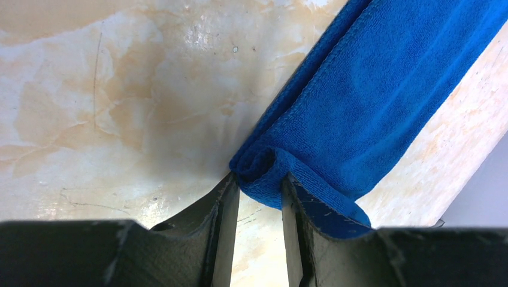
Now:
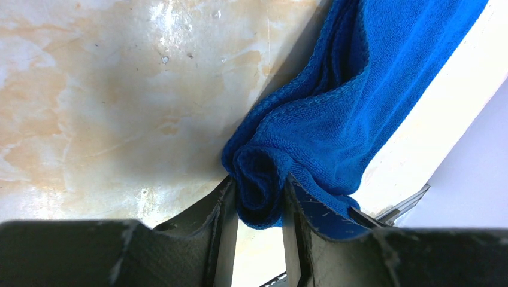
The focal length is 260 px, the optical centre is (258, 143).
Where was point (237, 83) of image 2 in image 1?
[284, 78]
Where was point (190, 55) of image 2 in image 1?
[253, 49]
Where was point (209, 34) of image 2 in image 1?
[270, 34]
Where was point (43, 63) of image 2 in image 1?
[154, 38]
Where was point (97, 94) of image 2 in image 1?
[183, 70]
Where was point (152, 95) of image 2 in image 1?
[221, 77]
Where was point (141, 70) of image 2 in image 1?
[217, 55]
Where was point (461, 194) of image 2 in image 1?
hidden
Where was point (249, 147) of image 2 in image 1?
moved
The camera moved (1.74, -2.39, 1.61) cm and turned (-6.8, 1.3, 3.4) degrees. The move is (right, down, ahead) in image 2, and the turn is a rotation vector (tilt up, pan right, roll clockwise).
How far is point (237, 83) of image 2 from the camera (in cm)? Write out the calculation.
In image 1: (284, 78)
Lens distortion: small
Corrected for the turn = (284, 78) rotated by (6.8, -1.3, -3.4) degrees = (274, 43)
Parallax in y = 43 − 83 = -40 px
Pixels from centre = 43 − 143 = -100 px
Depth = (focal length × move down − pixels from centre × move ahead) ÷ parallax = (260 × (-2.39) − (-100) × 1.61) ÷ (-40) = (-621.4 − (-161)) ÷ (-40) = -460.4 ÷ (-40) = 11.5 cm
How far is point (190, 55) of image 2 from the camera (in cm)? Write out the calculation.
In image 1: (253, 49)
Lens distortion: small
Corrected for the turn = (253, 49) rotated by (6.8, -1.3, -3.4) degrees = (240, 13)
Parallax in x = 240 − 190 = 50 px
Pixels from centre = 240 − 258 = -18 px
Depth = (focal length × move right − pixels from centre × move ahead) ÷ parallax = (260 × 1.74 − (-18) × 1.61) ÷ 50 = (452.4 − (-28.98)) ÷ 50 = 481.38 ÷ 50 = 9.6 cm
